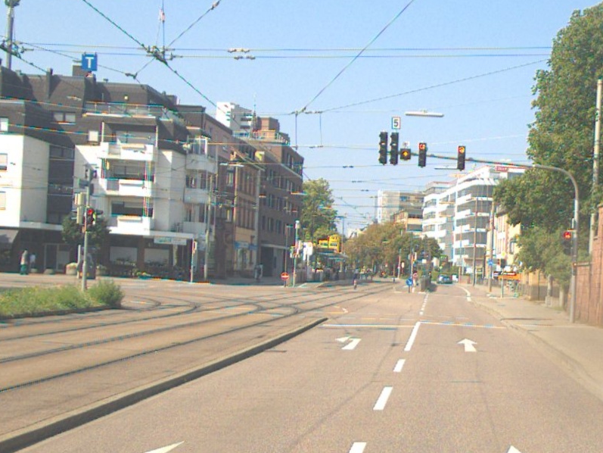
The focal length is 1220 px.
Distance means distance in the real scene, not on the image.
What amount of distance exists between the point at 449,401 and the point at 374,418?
7.42ft

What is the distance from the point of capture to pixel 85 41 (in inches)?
1021

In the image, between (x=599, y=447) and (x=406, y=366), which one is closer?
(x=599, y=447)

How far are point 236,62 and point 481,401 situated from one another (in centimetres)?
1178

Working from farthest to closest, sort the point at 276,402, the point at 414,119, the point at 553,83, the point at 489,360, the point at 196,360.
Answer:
the point at 553,83
the point at 414,119
the point at 489,360
the point at 196,360
the point at 276,402

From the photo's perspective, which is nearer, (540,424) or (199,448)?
(199,448)

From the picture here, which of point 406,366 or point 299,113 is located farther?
point 299,113

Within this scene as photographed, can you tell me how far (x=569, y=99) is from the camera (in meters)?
56.7

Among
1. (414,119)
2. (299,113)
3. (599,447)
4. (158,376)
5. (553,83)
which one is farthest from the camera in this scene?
(553,83)

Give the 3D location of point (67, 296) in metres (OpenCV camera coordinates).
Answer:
(-6.91, 2.00, 37.50)

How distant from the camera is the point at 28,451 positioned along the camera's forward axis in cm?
1127

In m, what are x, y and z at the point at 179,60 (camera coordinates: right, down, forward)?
(-2.46, -3.24, 25.72)

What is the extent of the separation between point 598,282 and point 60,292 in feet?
59.2

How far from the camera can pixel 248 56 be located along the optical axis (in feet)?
81.4

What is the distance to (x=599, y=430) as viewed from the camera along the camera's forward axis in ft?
41.0

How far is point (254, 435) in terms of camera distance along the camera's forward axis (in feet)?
40.5

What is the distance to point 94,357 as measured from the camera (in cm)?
2127

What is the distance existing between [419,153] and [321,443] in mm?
32739

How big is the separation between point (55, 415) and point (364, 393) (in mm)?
4873

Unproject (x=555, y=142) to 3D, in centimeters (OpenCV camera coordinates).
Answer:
(1106, -350, 5272)

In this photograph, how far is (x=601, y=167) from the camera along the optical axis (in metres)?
54.0

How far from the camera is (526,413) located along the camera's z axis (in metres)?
14.1

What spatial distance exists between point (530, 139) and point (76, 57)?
33.6m
